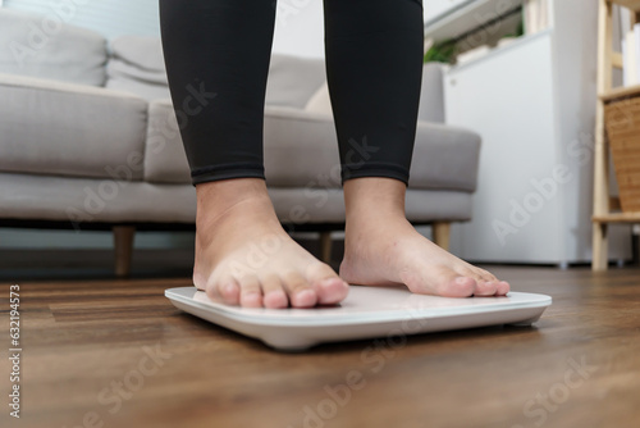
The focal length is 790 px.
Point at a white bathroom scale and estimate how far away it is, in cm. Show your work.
Position in the image: (361, 317)
Endpoints: (177, 305), (549, 301)
Size in the image = sqrt((549 - 177)^2 + (305 - 301)^2) = 372 px
Actual size ≈ 35.0 cm
Depth = focal length * actual size / size in the image = 790 * 35.0 / 372 = 74.3 cm
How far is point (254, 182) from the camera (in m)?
0.919
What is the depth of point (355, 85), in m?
1.015
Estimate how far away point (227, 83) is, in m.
0.895
